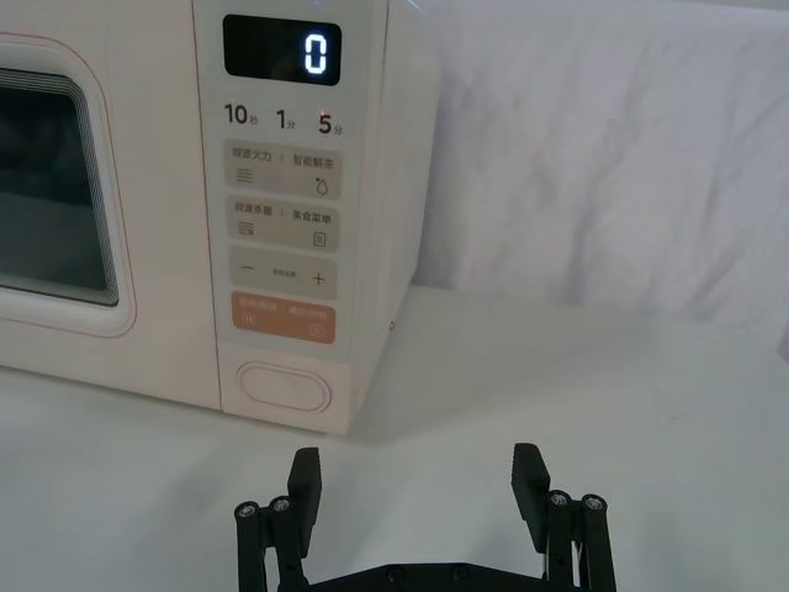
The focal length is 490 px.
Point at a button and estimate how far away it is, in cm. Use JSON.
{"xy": [285, 386], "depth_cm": 28.0}
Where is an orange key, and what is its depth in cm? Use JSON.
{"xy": [282, 320], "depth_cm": 26.0}
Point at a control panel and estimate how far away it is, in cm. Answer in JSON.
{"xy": [285, 221], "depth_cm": 23.6}
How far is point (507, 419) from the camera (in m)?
0.341
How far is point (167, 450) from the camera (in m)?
0.281
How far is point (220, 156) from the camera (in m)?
0.228
